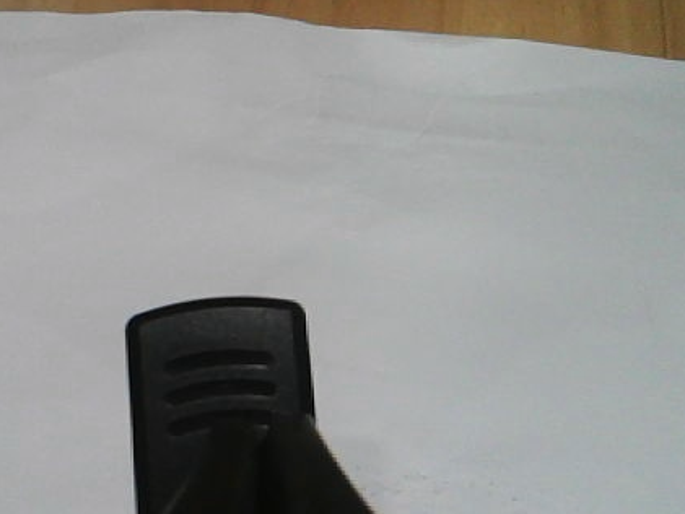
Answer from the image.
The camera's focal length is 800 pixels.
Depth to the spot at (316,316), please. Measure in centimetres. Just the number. 23.6
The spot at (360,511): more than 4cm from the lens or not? Yes
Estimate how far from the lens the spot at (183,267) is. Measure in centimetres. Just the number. 24.4
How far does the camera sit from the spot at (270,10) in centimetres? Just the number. 29.9
